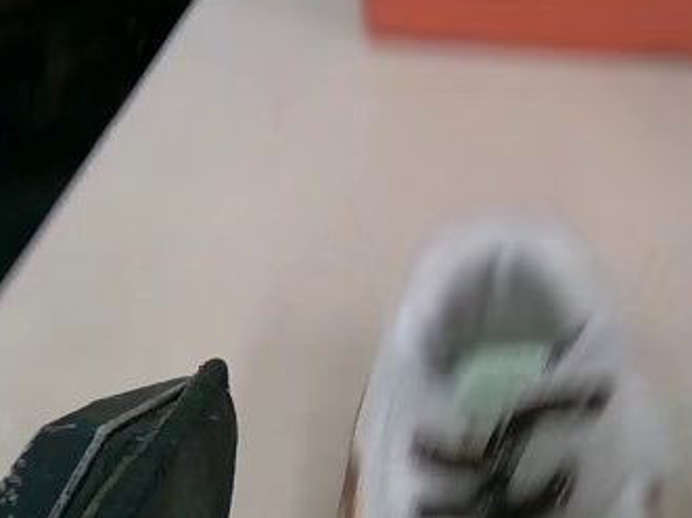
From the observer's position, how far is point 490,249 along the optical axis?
179 mm

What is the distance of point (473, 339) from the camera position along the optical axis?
172 millimetres

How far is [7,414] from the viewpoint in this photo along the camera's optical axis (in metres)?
0.23

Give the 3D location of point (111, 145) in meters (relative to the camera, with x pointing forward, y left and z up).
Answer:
(0.378, 0.102, 0.050)

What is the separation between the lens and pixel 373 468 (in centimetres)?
15.6

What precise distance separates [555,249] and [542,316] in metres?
0.02

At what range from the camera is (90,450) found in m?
0.07

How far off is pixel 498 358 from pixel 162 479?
0.322 ft

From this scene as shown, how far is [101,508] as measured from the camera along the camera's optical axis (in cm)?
6.6

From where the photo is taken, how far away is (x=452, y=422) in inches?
5.80

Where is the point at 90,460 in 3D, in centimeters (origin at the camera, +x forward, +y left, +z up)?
(7.1, 2.2, -1.7)

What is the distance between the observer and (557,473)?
0.13 metres

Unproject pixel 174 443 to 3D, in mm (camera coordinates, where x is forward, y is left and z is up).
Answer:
(78, 16, -17)

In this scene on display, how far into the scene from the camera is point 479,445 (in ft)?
0.46
